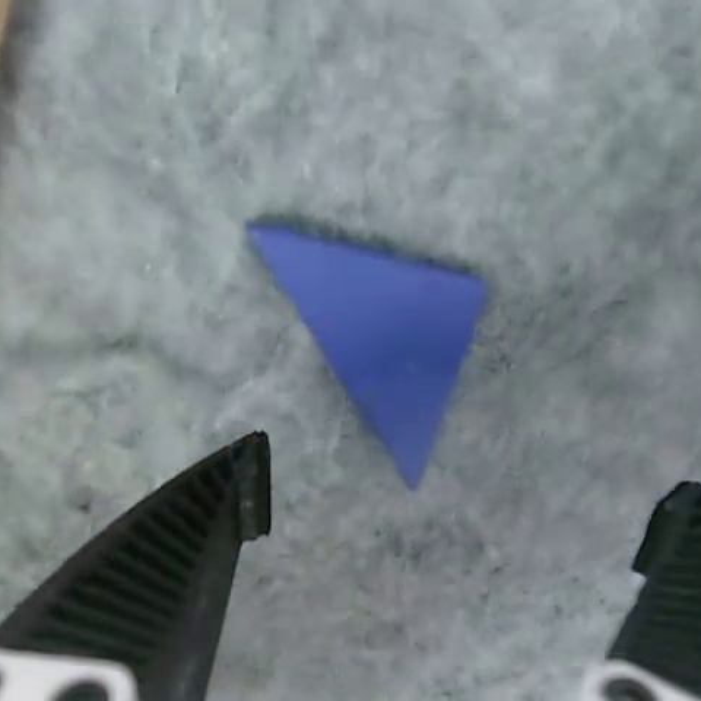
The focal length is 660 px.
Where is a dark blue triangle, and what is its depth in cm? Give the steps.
Location: (390, 320)
Edge pixels: (328, 360), (461, 273)
Span in pixels = sqrt((461 - 328)^2 + (360 - 273)^2) = 159 px
Physical span ≈ 3.2 cm
Depth = focal length * physical span / span in pixels = 660 * 3.2 / 159 = 13.3 cm
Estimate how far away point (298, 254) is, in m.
0.12
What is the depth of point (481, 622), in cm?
17.6
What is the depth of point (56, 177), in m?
0.12
